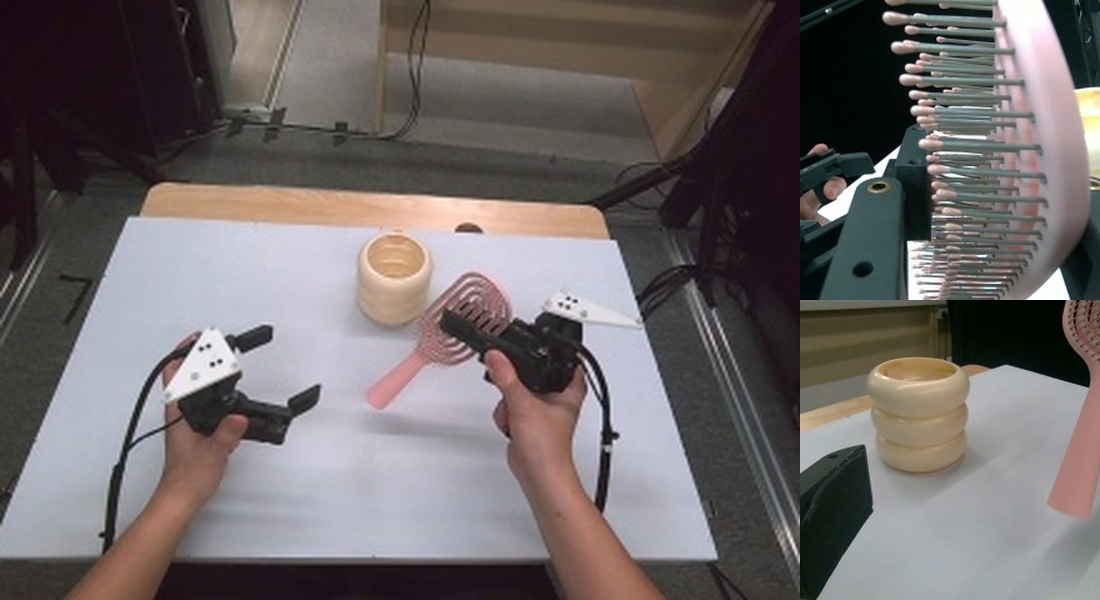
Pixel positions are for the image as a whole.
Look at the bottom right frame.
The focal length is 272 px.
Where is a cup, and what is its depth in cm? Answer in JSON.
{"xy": [918, 413], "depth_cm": 24.9}
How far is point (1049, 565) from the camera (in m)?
0.21
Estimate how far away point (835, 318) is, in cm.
134.1
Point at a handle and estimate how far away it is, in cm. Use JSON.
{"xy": [1085, 450], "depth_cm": 18.9}
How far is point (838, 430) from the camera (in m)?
0.35
